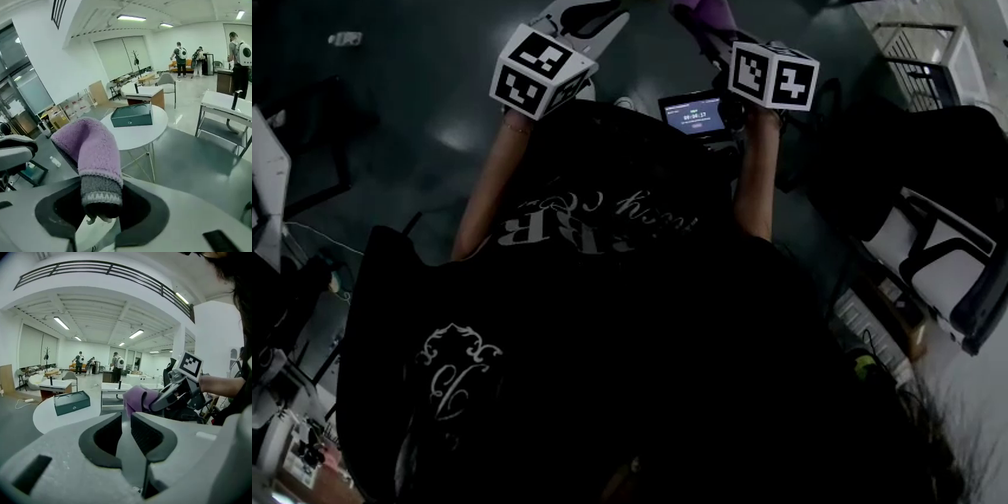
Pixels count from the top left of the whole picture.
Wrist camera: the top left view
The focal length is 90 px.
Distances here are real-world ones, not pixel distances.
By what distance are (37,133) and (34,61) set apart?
9.091ft

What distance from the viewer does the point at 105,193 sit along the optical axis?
5.8cm

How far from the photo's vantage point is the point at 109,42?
3573 mm

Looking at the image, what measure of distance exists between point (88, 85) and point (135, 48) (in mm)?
3535

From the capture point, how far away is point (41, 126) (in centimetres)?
210.4

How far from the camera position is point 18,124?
7.180 ft

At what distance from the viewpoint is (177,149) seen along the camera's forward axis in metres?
1.135

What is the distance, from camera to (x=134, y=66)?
4893 millimetres

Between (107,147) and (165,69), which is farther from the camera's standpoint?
(165,69)

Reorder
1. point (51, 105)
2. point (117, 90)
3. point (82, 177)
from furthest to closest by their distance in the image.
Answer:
point (117, 90)
point (51, 105)
point (82, 177)

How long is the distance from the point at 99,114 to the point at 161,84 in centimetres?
185.1

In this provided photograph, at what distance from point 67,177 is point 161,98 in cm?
198.7

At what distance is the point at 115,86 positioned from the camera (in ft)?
13.190

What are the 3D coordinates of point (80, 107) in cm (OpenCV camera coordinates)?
(-150.4, -63.2, 289.8)

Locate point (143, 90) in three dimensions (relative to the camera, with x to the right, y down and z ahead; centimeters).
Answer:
(32.1, -61.3, 166.4)

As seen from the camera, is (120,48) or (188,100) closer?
(188,100)

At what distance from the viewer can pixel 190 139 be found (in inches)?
46.72

